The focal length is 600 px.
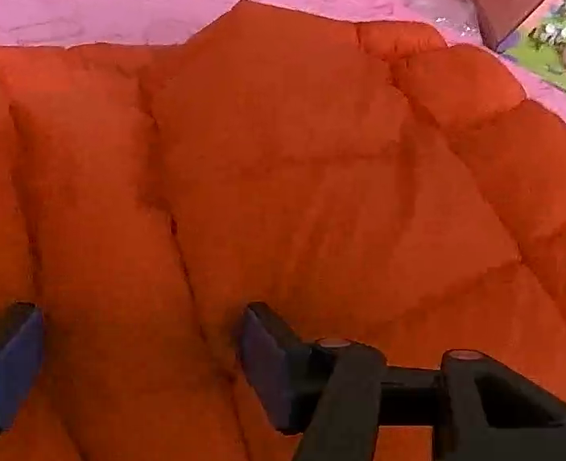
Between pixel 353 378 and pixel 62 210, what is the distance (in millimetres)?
105

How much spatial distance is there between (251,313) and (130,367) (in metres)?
0.034

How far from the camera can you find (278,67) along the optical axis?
204 millimetres

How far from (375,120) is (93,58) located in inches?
4.25

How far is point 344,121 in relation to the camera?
197mm

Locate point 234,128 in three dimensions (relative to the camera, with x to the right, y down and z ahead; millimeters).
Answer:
(-15, -33, 191)

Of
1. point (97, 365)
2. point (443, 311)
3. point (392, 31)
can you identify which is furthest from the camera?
point (392, 31)

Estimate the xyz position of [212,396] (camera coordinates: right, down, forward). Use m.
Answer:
(-0.016, 0.042, 0.148)

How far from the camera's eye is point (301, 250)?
0.169 m

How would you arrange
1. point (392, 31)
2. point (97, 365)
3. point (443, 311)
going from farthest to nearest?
point (392, 31) > point (443, 311) > point (97, 365)

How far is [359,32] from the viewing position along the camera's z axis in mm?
229

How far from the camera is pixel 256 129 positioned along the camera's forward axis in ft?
0.626

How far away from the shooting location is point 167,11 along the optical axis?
387 mm

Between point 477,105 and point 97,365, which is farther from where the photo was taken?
point 477,105

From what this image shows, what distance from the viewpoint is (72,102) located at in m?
0.192

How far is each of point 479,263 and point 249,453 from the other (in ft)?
0.285

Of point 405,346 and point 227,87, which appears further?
point 227,87

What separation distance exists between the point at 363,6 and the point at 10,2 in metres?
0.295

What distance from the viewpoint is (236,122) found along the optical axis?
19.2cm

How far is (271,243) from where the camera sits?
170 mm

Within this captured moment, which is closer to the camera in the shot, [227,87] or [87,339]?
[87,339]

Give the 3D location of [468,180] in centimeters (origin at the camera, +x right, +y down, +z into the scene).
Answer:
(6.2, -1.5, 19.4)

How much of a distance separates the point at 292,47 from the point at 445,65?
0.208ft
